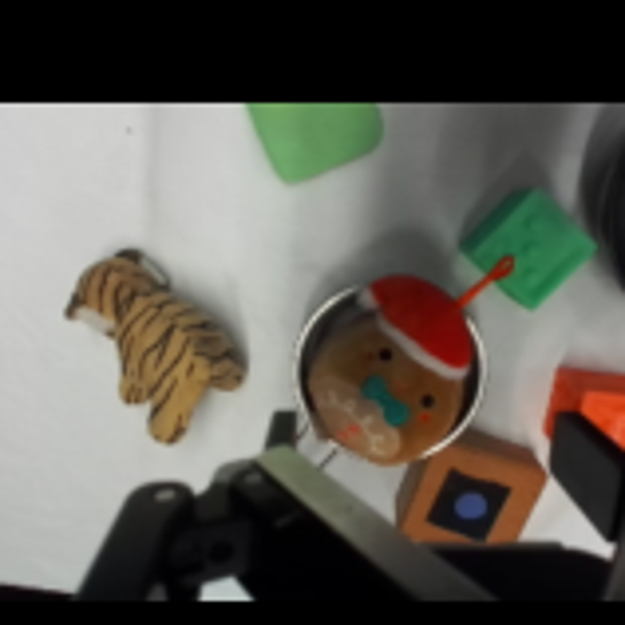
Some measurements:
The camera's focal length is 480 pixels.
> Is the potato @ (393, 377) nearer the camera than the pan @ (310, 350), or is it the reverse?
the potato
> What distance is the spot at (532, 460) from the camera at? A rough figure will do.
about 349 mm
> How far into the scene is the spot at (492, 267), counting from the camera? A rough figure will do.
about 286 mm
> Who's closer to the camera, the spot at (318, 365) or the spot at (13, 452)?
the spot at (318, 365)
> What's the depth to the spot at (25, 381)? A rough figure will do.
about 414 mm
> How far does the spot at (274, 361) lie from the point of view of this shot? A rough figure will do.
about 385 mm
> How far from the camera would you say the spot at (179, 235) is? A rough figure will do.
about 375 mm
> How far are the potato @ (393, 377) and the spot at (13, 452) from each other? A rough figure will do.
about 358 mm
